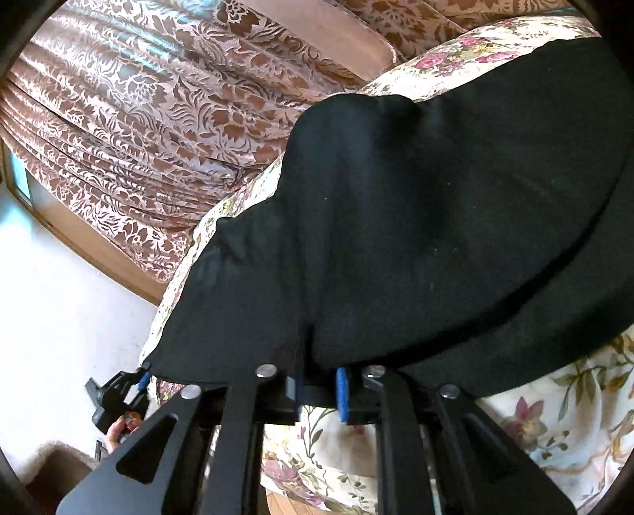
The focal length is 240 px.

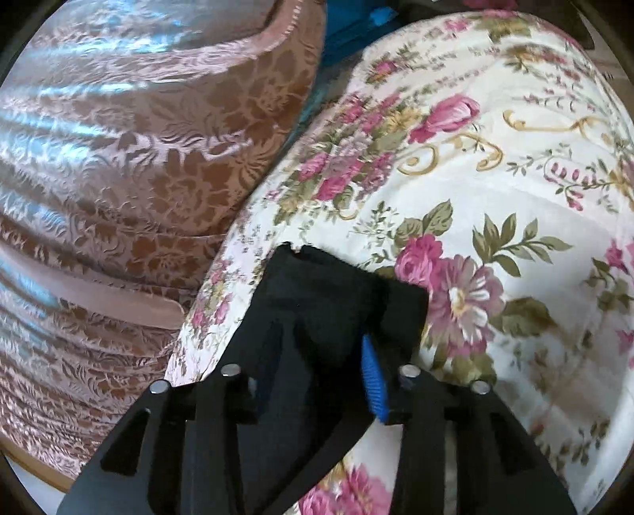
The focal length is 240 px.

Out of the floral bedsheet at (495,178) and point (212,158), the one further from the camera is point (212,158).
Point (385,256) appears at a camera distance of 14.5 centimetres.
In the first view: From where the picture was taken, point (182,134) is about 50.2 centimetres away.
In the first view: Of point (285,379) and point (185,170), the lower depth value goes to point (285,379).
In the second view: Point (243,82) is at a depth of 28.6 centimetres.
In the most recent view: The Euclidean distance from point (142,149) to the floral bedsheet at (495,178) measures 49.5 centimetres.
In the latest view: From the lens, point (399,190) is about 15.8 centimetres away.
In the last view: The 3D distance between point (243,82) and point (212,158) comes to 14.9 centimetres.
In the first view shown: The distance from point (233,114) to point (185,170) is 22.9 centimetres.
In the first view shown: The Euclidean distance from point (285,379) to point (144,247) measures 100.6 centimetres.
